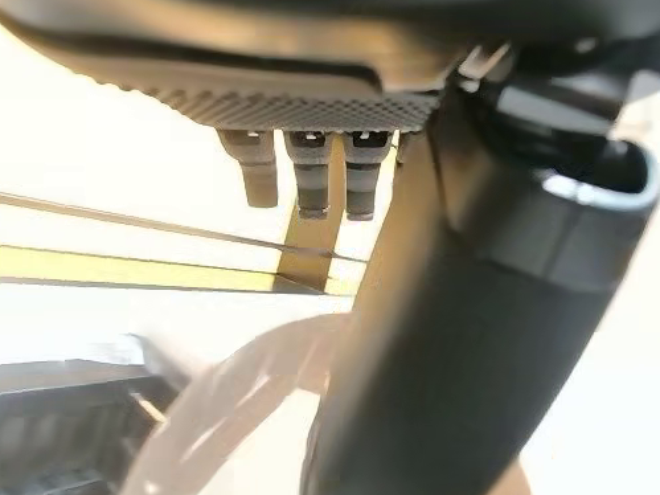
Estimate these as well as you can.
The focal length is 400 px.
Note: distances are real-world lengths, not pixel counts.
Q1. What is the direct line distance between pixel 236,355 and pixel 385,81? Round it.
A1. 9 inches.

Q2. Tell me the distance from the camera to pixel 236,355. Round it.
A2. 10 inches.

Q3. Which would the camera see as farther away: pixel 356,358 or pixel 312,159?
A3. Pixel 312,159.

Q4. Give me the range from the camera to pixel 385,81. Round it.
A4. 2 inches.

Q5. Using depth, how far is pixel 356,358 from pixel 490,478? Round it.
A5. 1 inch.

